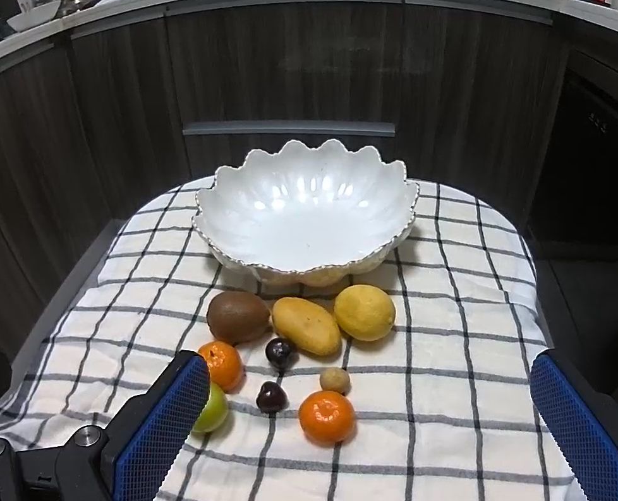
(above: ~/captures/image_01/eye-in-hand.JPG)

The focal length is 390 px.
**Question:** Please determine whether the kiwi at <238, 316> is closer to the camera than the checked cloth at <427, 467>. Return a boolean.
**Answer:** false

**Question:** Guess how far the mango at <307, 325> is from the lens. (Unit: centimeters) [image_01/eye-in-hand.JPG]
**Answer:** 37.2cm

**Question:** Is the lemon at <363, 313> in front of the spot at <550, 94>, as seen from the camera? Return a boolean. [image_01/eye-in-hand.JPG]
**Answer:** true

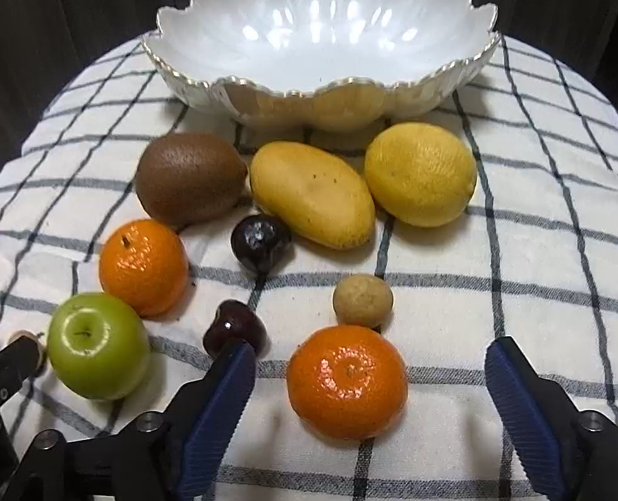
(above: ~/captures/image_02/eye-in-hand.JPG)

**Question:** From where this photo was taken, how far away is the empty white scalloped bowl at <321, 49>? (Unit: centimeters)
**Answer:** 33.8cm

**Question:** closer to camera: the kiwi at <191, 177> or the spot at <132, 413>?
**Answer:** the spot at <132, 413>

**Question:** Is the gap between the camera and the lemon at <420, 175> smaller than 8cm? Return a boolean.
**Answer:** false

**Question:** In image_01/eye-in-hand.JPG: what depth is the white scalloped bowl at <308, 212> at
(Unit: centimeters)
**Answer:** 56.1cm

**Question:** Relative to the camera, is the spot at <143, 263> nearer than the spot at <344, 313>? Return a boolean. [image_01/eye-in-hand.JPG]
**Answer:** false

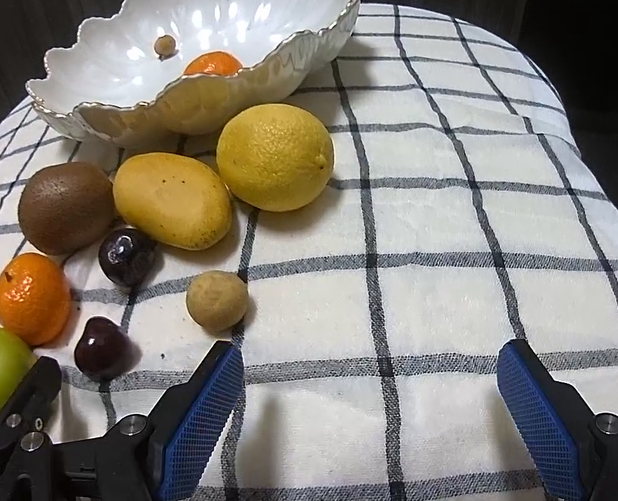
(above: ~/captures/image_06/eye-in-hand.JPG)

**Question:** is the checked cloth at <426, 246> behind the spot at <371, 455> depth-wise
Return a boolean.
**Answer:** true

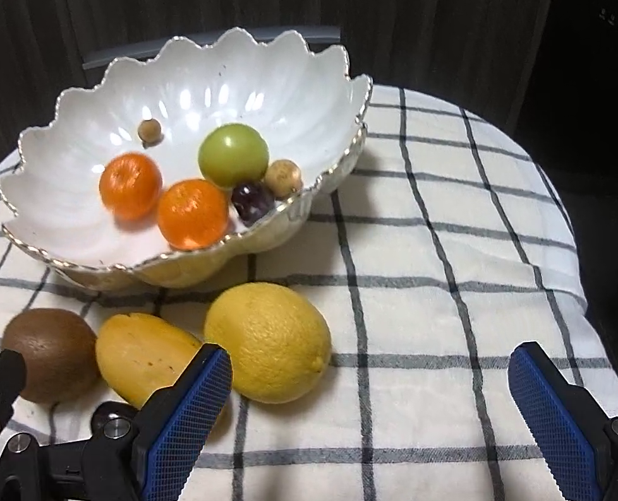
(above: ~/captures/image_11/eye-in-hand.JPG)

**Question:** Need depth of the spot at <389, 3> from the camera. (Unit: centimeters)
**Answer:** 61.6cm

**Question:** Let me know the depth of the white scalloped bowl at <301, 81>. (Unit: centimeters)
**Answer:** 31.6cm

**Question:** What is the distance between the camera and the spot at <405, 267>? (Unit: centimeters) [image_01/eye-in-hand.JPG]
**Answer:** 46.7cm

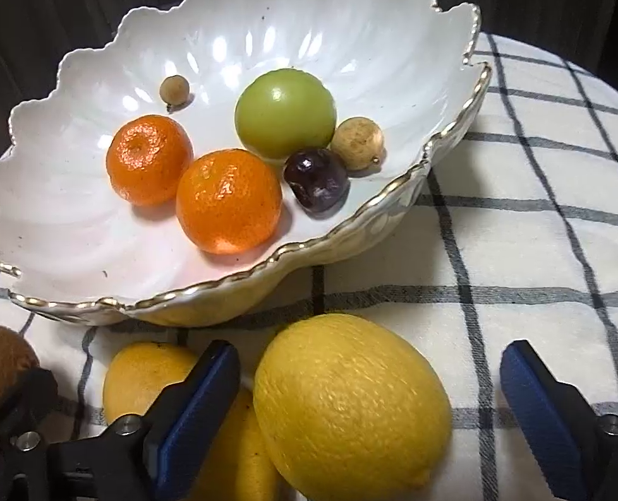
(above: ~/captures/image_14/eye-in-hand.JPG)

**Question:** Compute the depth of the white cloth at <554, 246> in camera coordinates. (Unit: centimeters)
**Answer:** 15.3cm

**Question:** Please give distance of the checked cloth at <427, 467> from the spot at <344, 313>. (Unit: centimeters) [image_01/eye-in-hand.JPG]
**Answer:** 16.4cm

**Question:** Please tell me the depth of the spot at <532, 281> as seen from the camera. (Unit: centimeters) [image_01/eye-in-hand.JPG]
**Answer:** 42.5cm

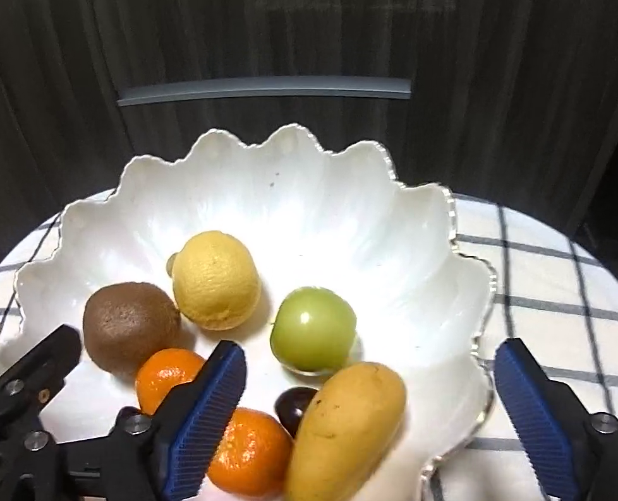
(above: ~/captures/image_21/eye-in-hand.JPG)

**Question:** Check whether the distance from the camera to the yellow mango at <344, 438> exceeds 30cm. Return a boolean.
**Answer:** false

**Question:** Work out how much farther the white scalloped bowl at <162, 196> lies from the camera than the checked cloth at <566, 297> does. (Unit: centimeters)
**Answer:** 4.7cm

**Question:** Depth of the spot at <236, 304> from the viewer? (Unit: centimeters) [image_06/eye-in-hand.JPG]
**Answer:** 15.9cm

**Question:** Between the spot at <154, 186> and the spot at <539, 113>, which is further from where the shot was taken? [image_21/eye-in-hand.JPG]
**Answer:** the spot at <539, 113>

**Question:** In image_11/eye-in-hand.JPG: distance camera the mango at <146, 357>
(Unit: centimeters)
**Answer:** 17.0cm

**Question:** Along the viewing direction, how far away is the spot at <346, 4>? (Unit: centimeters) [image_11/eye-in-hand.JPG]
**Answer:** 62.7cm

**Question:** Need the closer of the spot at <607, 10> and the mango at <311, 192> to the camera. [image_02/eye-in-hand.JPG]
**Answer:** the mango at <311, 192>

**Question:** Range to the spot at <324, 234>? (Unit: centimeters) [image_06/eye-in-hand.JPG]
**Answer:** 19.5cm

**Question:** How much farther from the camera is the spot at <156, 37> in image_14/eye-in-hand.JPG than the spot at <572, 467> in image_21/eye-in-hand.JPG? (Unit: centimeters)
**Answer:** 20.4cm

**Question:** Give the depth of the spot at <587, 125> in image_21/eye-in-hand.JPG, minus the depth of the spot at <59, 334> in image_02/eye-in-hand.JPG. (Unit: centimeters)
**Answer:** 42.6cm

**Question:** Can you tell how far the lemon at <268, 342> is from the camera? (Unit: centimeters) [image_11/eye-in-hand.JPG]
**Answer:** 15.9cm

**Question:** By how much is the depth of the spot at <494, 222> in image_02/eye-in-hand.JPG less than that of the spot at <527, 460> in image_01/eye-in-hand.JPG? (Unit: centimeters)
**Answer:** 5.2cm

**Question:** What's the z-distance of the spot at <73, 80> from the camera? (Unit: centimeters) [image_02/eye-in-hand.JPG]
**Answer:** 36.7cm

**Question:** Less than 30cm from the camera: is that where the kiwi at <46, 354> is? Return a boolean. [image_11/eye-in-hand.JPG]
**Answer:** true

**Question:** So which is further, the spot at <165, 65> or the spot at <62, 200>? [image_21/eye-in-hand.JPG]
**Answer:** the spot at <62, 200>

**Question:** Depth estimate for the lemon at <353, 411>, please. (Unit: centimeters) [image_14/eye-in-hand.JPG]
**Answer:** 8.8cm

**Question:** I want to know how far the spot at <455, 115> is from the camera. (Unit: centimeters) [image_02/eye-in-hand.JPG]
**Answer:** 27.3cm

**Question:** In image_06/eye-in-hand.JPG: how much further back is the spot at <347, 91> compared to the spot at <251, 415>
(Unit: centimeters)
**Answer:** 12.7cm

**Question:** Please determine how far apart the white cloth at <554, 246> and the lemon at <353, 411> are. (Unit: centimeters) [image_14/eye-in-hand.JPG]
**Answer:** 12.6cm

